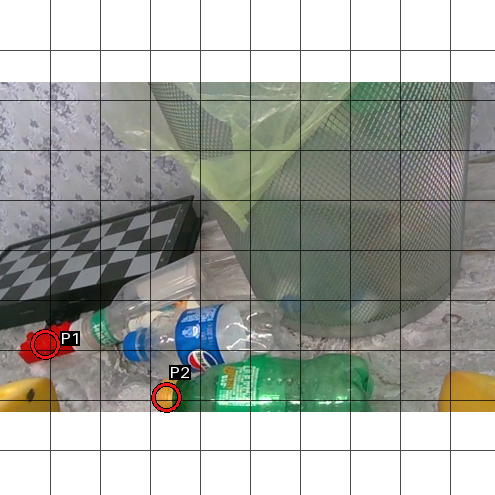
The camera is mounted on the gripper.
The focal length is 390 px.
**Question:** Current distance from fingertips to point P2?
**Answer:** 0.225 meters

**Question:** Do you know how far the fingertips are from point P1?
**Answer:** 0.427 meters

